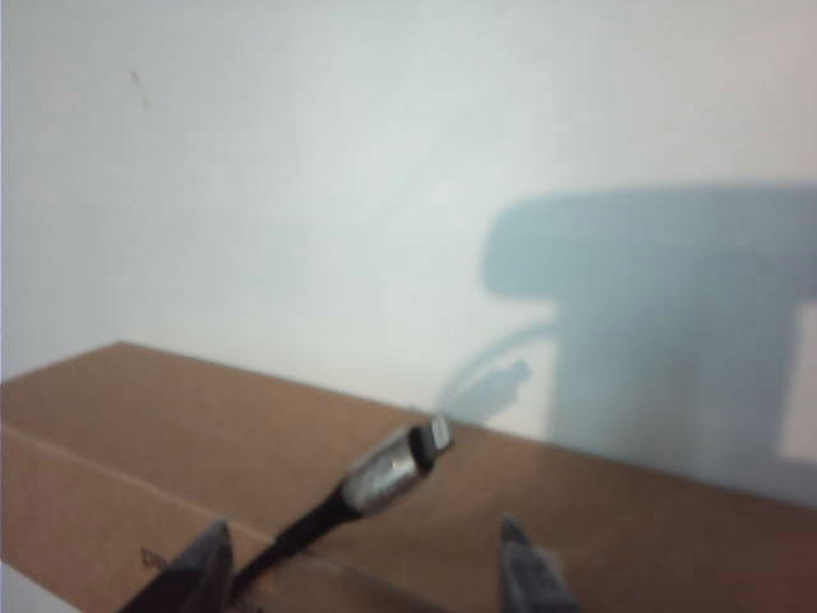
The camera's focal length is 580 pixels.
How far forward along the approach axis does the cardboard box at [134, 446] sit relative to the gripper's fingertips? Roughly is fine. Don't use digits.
Six centimetres

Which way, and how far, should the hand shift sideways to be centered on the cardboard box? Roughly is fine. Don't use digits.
Seven centimetres left

